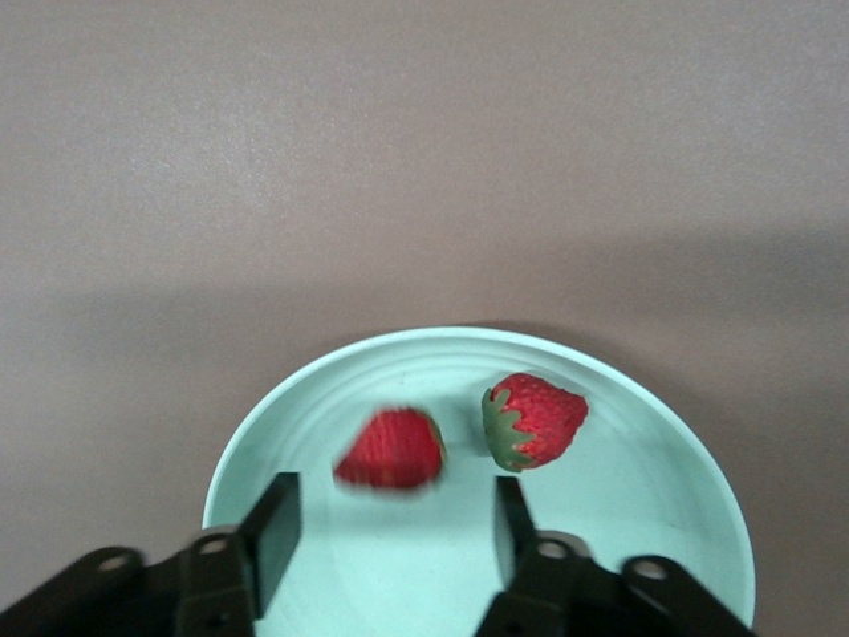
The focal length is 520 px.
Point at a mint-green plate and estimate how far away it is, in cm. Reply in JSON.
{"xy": [381, 567], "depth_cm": 21.4}
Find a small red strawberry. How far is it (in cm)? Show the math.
Location: (532, 417)
Endpoints: (482, 406), (570, 444)
Span in the image = sqrt((570 - 482)^2 + (444 - 406)^2) = 96 px
Physical span ≈ 3.0 cm
Distance from the camera = focal length * physical span / span in the image = 520 * 3.0 / 96 = 16.2 cm
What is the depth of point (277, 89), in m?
0.179
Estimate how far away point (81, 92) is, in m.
0.189
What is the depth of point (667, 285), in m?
0.175
